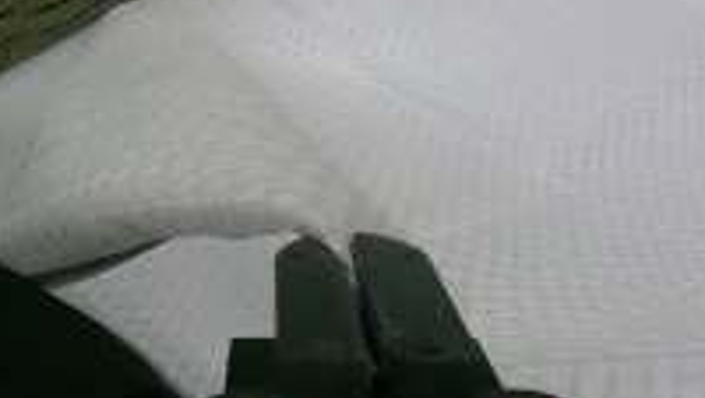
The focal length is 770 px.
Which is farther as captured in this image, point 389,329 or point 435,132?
point 435,132

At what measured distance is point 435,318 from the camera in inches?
3.50

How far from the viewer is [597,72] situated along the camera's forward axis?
339 mm

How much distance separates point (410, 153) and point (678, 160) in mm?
104

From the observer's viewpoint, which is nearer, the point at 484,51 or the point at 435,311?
the point at 435,311

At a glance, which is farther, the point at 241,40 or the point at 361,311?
the point at 241,40

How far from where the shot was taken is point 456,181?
0.956 ft

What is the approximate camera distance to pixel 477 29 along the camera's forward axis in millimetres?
350

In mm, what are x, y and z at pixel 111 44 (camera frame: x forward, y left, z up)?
(318, 101, 65)

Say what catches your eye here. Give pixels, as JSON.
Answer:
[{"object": "white mesh", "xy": [660, 163]}]

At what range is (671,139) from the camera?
31.7 centimetres

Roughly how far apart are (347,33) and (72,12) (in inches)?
4.62

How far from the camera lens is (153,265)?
0.22 meters

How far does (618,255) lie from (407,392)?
21.5 centimetres

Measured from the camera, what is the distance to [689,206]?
0.29 m

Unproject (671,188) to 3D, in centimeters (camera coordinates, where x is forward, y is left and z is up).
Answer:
(30.0, -11.8, 0.3)

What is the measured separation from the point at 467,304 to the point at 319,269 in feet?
0.52

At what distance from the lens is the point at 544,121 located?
31.6cm
